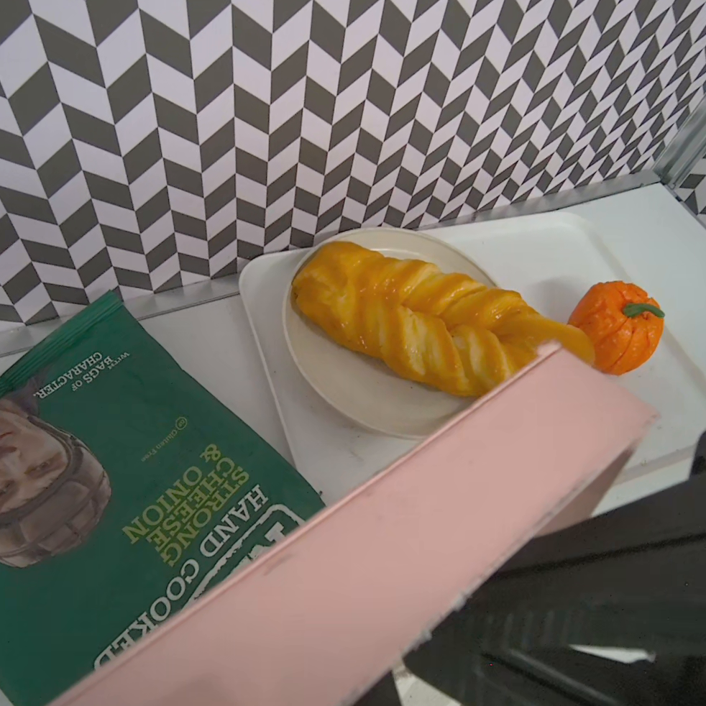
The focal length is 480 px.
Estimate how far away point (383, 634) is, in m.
0.076
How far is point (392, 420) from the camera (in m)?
0.377
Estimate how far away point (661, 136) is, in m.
0.559
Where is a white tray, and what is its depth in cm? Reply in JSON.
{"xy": [562, 256], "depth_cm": 50.9}
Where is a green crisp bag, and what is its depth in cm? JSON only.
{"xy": [77, 579], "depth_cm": 28.3}
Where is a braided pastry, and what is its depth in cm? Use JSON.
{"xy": [429, 328], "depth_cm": 37.0}
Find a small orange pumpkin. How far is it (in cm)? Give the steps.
Pixel: (617, 328)
Endpoints: (596, 285), (643, 363)
Apparent size = √((643 - 596)² + (363 - 285)²) = 91 px
Physical size ≈ 7.4 cm
Distance = focal length · physical size / apparent size = 480 · 7.4 / 91 = 39.0 cm
